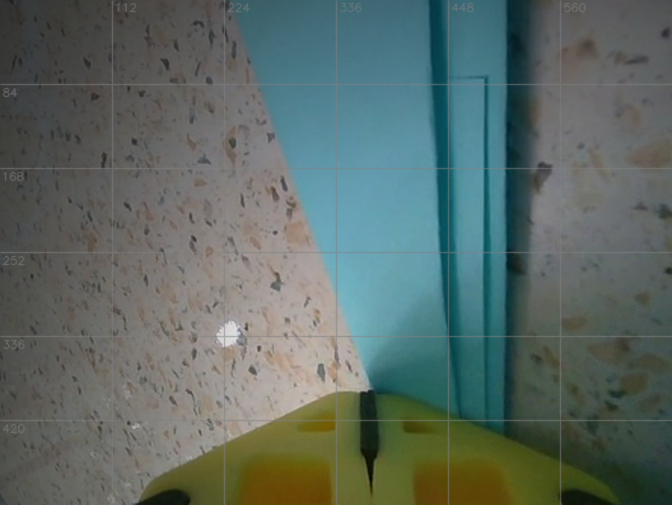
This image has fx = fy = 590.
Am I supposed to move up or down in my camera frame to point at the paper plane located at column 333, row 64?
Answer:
Up
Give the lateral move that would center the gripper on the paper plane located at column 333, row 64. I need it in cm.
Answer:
0.6 cm left
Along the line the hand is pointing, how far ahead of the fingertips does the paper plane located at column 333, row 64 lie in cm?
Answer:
1.6 cm
